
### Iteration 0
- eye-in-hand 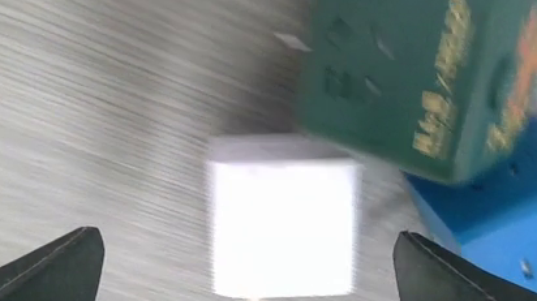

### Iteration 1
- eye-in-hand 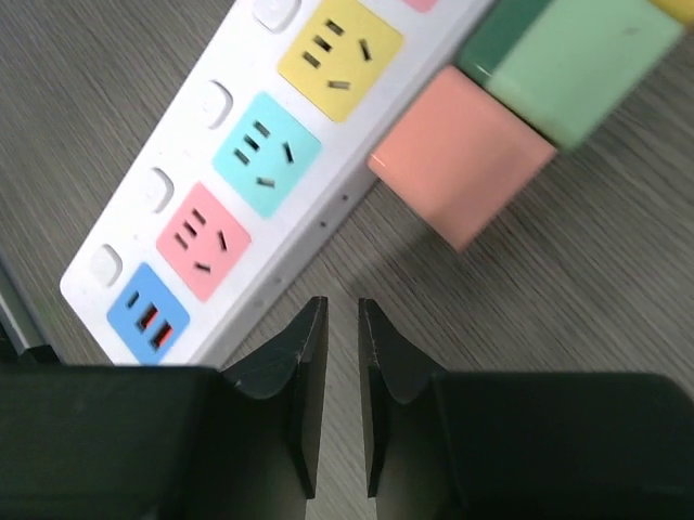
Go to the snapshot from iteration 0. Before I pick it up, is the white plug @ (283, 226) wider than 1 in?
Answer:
Yes.
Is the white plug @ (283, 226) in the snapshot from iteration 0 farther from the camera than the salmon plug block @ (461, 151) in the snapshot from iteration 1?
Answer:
Yes.
